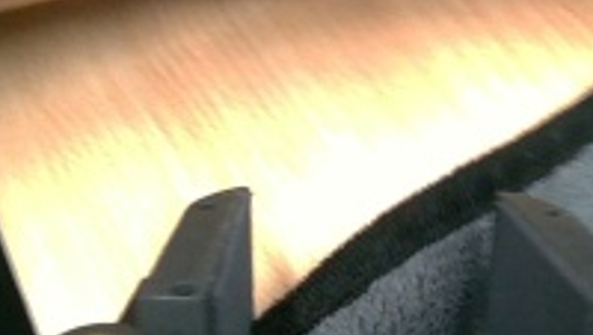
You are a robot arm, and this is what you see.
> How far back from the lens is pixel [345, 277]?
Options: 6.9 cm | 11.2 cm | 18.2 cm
11.2 cm
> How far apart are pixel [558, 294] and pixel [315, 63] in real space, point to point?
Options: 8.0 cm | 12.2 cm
8.0 cm
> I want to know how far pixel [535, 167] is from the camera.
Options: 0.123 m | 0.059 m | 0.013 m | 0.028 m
0.123 m
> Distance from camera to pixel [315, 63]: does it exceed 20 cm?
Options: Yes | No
No
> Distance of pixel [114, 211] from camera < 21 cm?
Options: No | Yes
Yes
